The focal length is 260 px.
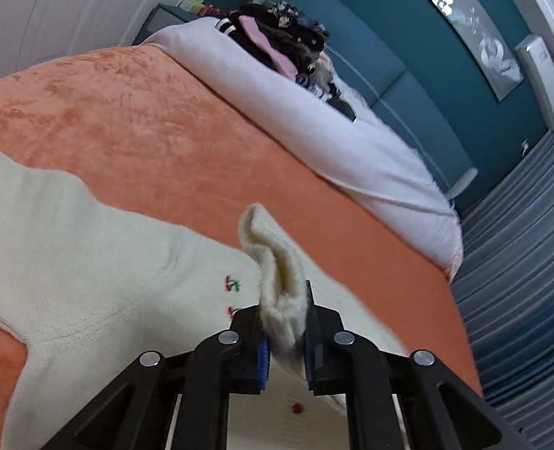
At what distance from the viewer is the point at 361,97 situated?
3.879 ft

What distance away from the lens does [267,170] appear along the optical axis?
50.8 cm

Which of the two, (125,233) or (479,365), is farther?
(479,365)

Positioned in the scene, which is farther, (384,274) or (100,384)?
(384,274)

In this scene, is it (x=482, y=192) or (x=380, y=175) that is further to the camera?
(x=482, y=192)

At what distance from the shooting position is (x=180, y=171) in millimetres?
337

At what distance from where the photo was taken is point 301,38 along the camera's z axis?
2.456 feet

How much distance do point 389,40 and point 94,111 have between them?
152.6 centimetres

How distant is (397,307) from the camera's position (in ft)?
1.788

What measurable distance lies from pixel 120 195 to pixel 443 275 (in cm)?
141.6

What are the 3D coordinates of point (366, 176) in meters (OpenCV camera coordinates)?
(0.263, -0.144, 0.726)

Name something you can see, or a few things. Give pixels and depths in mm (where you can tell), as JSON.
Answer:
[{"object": "orange bedspread", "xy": [126, 114], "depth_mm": 311}, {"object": "white duvet", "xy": [328, 123], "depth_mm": 640}, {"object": "cream knit cardigan", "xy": [75, 249], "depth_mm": 163}, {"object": "folded-in sleeve", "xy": [278, 279]}]

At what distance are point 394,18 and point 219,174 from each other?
1.497 meters

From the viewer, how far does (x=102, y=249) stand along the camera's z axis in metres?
0.183

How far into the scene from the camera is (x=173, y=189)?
310 mm

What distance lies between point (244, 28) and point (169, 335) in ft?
2.359

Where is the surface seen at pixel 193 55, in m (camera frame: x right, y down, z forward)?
(-0.210, -0.415, 0.519)

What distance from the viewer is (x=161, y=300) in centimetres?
20.0
